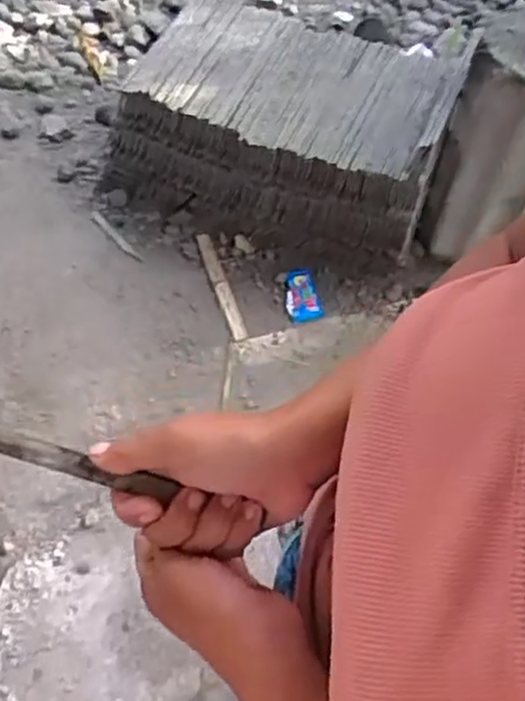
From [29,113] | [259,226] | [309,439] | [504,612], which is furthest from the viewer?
[29,113]

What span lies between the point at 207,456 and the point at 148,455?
0.035 metres

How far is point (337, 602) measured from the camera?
1.053ft

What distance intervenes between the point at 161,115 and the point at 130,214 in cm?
30.9

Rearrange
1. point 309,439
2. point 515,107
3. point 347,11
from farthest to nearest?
point 347,11 → point 515,107 → point 309,439

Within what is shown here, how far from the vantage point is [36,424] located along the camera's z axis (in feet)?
4.937

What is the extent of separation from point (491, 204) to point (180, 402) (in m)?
0.771

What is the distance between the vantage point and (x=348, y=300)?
168.2 cm

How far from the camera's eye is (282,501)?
1.388ft

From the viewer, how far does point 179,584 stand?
41.7cm

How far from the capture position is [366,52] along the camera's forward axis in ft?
5.209

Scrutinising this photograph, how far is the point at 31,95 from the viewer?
1.963m

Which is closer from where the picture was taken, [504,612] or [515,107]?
[504,612]

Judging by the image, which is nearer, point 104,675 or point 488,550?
point 488,550

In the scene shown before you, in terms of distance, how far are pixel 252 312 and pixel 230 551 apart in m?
1.242

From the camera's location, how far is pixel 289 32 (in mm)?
1643

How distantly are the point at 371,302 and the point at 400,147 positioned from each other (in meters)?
0.387

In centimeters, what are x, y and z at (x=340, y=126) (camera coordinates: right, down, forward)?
(15.8, -45.7, 146.1)

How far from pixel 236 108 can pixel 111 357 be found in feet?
1.941

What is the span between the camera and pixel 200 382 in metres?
1.575

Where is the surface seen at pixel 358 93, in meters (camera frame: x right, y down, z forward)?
(0.203, -0.547, 1.519)

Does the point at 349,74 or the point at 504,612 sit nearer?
the point at 504,612

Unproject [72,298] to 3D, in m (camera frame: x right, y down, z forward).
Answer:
(-0.427, -0.118, 1.672)
